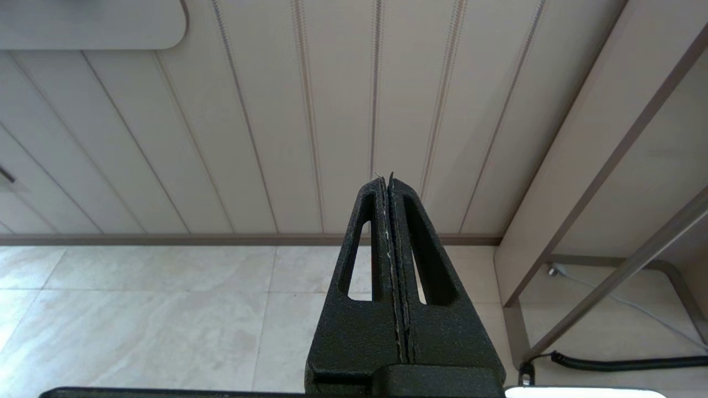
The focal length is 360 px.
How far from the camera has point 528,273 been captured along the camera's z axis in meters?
0.76

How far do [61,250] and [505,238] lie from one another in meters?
1.19

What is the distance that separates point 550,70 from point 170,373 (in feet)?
3.15

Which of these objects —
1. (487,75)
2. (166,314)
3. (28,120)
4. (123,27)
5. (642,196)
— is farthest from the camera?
(166,314)

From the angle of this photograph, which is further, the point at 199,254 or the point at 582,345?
the point at 199,254

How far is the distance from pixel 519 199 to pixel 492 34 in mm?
425

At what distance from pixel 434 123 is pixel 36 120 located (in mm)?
759

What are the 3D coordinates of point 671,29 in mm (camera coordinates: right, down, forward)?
(367, -196, 419)

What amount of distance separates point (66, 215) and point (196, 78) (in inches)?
23.11

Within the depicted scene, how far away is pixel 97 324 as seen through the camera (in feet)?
2.82

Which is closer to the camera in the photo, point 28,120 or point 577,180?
point 577,180

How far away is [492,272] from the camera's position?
944 mm

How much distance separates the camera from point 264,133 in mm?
718

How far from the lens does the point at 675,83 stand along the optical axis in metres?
0.42

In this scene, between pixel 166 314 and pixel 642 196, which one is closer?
pixel 642 196

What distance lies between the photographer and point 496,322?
2.832 ft

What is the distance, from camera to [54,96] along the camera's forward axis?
0.65 meters

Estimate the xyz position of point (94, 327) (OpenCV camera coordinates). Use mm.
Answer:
(-613, 306, 855)

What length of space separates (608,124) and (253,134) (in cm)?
60.0

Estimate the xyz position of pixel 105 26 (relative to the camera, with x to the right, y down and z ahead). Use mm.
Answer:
(-372, -258, 546)

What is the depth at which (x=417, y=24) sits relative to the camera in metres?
0.56

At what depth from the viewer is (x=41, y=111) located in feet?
2.22

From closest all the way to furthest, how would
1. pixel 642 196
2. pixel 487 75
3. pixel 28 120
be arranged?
pixel 487 75 < pixel 28 120 < pixel 642 196
